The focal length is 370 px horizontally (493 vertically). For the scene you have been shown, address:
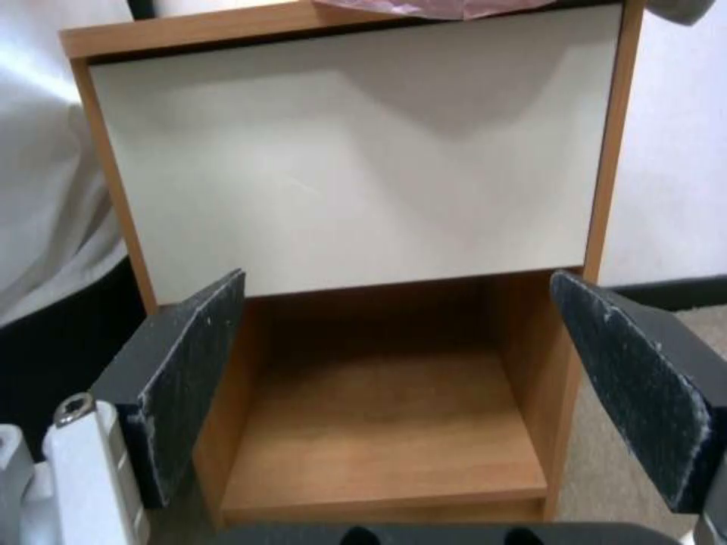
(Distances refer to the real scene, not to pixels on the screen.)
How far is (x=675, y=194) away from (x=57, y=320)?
83.7 cm

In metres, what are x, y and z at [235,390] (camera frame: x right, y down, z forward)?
(-0.162, 0.113, 0.467)

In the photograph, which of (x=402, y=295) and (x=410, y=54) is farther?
(x=402, y=295)

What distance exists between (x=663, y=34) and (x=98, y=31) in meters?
0.68

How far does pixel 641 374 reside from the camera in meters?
0.08

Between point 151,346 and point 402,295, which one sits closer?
point 151,346

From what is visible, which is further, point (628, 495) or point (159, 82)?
point (628, 495)

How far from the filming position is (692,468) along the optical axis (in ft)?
0.23

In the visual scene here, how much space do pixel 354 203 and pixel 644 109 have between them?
1.789 ft

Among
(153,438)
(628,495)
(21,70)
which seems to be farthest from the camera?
(628,495)

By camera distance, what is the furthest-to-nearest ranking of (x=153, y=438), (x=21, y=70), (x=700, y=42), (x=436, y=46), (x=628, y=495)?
1. (x=700, y=42)
2. (x=628, y=495)
3. (x=21, y=70)
4. (x=436, y=46)
5. (x=153, y=438)

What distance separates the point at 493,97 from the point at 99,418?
25.0 centimetres

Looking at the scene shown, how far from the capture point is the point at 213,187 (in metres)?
0.27

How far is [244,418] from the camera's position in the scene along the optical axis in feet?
1.59

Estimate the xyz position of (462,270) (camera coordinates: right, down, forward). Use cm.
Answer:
(7.9, 0.0, 29.6)

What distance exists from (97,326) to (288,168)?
0.738ft

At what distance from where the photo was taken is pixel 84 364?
0.33m

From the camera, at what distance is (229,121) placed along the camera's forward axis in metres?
0.26

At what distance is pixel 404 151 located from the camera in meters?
0.26

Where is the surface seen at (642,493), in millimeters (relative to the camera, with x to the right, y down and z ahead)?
(350, 209, 458)

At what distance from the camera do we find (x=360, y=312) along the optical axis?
648 mm

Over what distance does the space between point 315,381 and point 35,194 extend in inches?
14.22

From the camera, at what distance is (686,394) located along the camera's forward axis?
0.234ft
